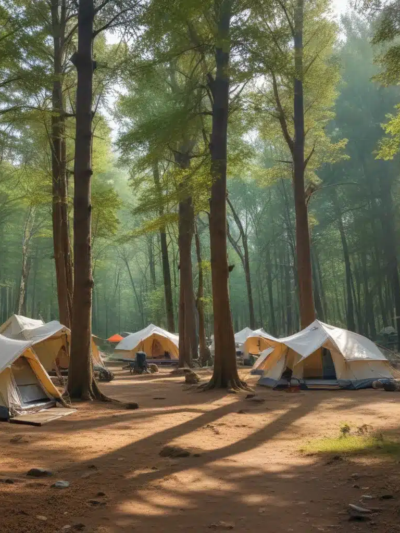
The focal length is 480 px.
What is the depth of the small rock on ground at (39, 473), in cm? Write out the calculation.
Edge pixels: (27, 471), (51, 474)
Physical size ~ 23.3 cm
Size in the image = sqrt((51 - 27)**2 + (474 - 471)**2) = 24 px
Distance from the camera = focal length * physical size / size in the image = 480 * 23.3 / 24 = 466.0 cm
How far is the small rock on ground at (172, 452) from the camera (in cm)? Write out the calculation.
Edge pixels: (160, 451), (190, 453)
Physical size ~ 34.0 cm
Size in the image = sqrt((190 - 160)**2 + (453 - 451)**2) = 30 px
Distance from the camera = focal length * physical size / size in the image = 480 * 34.0 / 30 = 544.0 cm
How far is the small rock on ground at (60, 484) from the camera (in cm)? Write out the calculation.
Edge pixels: (51, 485), (69, 485)
Physical size ~ 15.3 cm
Size in the image = 69 - 51 = 18 px
Distance from the camera = focal length * physical size / size in the image = 480 * 15.3 / 18 = 408.0 cm
